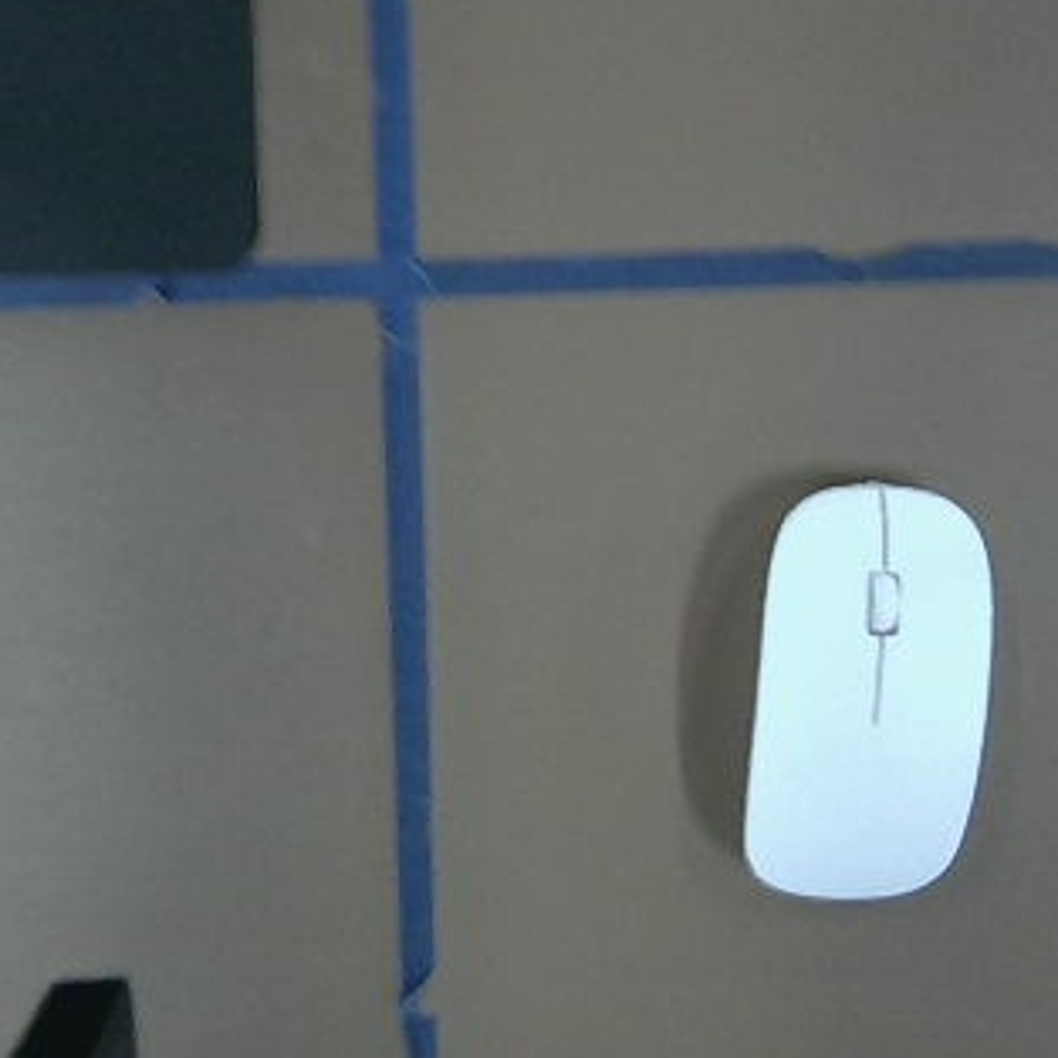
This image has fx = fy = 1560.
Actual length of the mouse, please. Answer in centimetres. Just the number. 11.4
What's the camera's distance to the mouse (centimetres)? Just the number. 39.3
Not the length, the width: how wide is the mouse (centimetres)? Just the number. 5.8
